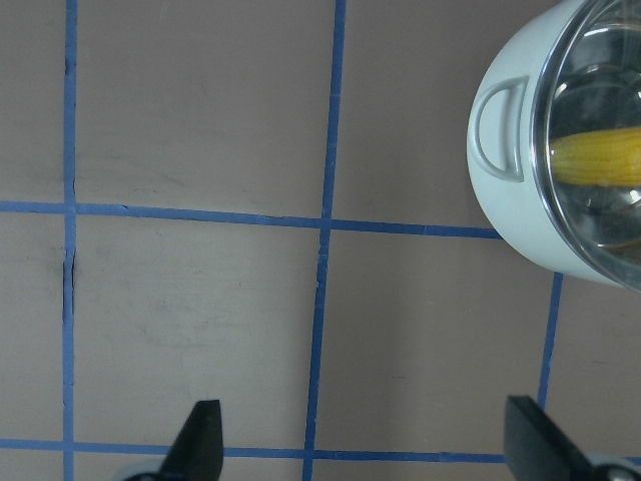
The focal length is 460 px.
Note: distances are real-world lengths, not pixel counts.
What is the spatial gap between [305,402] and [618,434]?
0.337 meters

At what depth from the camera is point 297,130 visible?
1.421 feet

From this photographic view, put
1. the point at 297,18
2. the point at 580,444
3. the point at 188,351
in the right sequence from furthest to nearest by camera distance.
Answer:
the point at 580,444
the point at 188,351
the point at 297,18

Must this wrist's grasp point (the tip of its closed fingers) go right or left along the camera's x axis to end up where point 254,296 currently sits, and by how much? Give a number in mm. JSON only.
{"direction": "left", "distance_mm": 80}

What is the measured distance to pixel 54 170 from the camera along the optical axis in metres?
0.423

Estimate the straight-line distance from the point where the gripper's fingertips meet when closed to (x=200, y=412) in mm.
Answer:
55

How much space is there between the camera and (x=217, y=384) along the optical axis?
0.458 metres

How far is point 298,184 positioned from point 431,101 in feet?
0.484

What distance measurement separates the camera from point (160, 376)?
0.454m

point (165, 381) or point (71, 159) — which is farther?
point (165, 381)

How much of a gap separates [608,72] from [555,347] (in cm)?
26.7

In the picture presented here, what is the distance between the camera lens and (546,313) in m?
0.471

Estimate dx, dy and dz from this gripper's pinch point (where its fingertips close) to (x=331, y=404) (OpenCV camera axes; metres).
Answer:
(-0.006, 0.108, 0.308)

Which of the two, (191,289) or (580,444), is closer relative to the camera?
(191,289)

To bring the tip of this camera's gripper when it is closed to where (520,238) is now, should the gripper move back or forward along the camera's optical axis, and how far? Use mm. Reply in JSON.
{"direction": "forward", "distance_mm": 223}

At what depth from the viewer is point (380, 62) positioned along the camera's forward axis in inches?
16.95

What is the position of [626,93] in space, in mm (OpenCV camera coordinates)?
(267, -129, 408)

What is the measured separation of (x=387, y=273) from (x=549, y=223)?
0.167m

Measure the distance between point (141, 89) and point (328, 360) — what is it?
1.017 ft

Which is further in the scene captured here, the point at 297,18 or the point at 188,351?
the point at 188,351

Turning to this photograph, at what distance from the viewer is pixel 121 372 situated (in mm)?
451

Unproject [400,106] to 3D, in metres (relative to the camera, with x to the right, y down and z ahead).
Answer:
(0.071, -0.125, 0.437)

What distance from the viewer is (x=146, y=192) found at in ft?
1.414

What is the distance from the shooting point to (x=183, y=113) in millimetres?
424

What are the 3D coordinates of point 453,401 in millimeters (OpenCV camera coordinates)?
(132, 166, 476)

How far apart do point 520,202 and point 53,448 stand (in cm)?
48.9

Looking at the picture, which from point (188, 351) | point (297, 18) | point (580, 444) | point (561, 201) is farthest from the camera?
point (580, 444)
